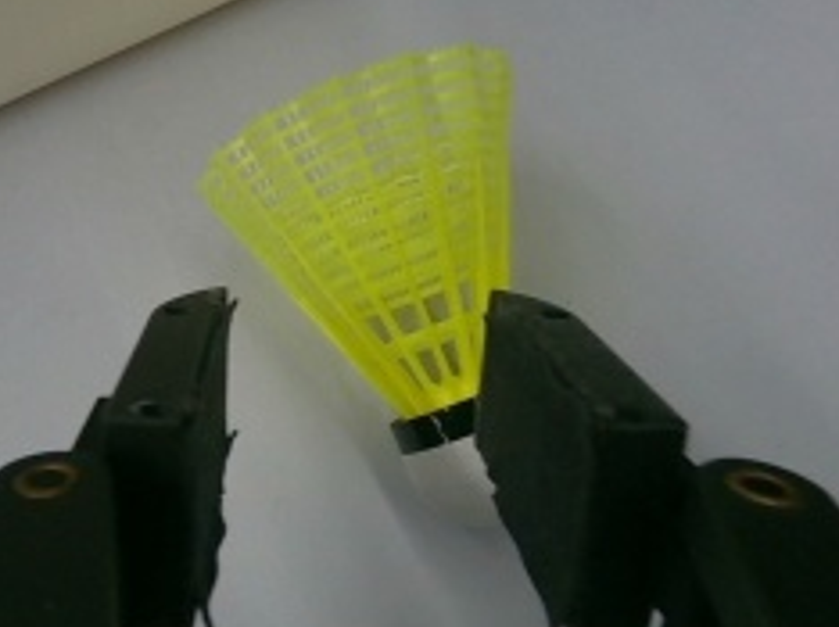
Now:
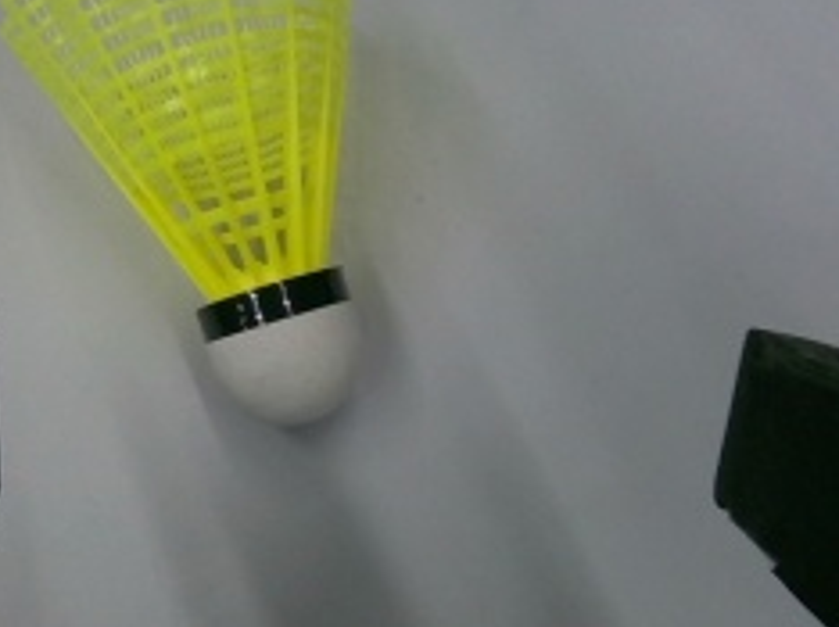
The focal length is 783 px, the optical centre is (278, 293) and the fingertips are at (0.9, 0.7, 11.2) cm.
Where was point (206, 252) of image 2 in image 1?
[406, 371]
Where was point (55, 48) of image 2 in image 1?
[264, 197]
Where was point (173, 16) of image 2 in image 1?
[382, 165]
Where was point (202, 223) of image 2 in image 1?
[404, 345]
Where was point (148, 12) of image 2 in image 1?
[359, 164]
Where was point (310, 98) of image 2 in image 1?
[493, 226]
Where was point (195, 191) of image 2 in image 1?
[398, 316]
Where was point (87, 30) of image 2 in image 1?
[301, 182]
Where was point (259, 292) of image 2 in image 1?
[453, 408]
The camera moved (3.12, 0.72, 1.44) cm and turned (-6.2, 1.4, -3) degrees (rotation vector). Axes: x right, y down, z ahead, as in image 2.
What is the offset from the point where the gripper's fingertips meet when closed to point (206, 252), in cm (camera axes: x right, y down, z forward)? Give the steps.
Match in image 1: (406, 371)
Lens distortion: small
Corrected for the turn = (406, 371) rotated by (6.2, -1.4, 3) degrees = (384, 292)
Parallax in x = 384 - 206 = 178 px
Pixels from centre = 384 - 278 = 106 px
Depth = (focal length * move right - pixels from centre * move ahead) / parallax = (783 * 3.12 - 106 * 1.44) / 178 = (2442.96 - 152.64) / 178 = 2290.32 / 178 = 12.9 cm
Right of the camera = (x - centre x) * depth / focal length = (206 - 278) * 12.9 / 783 = -1.2 cm
Down from the camera = (y - centre y) * depth / focal length = (252 - 293) * 12.9 / 783 = -0.7 cm
From the fingertips = (right, down, depth) - fingertips = (-1.2, -0.7, 12.9) - (0.9, 0.7, 11.2) = (-2.1, -1.4, 1.7) cm
Between the fingers? no
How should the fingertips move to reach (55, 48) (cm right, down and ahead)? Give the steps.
Match in image 1: (264, 197)
Lens distortion: small
Corrected for the turn = (264, 197) rotated by (6.2, -1.4, 3) degrees = (252, 108)
Parallax in x = 252 - 55 = 197 px
Pixels from centre = 252 - 278 = -26 px
Depth = (focal length * move right - pixels from centre * move ahead) / parallax = (783 * 3.12 - (-26) * 1.44) / 197 = (2442.96 - (-37.44)) / 197 = 2480.4 / 197 = 12.6 cm
Right of the camera = (x - centre x) * depth / focal length = (55 - 278) * 12.6 / 783 = -3.6 cm
Down from the camera = (y - centre y) * depth / focal length = (48 - 293) * 12.6 / 783 = -3.9 cm
From the fingertips = (right, down, depth) - fingertips = (-3.6, -3.9, 12.6) - (0.9, 0.7, 11.2) = (-4.5, -4.6, 1.4) cm
Between the fingers? no
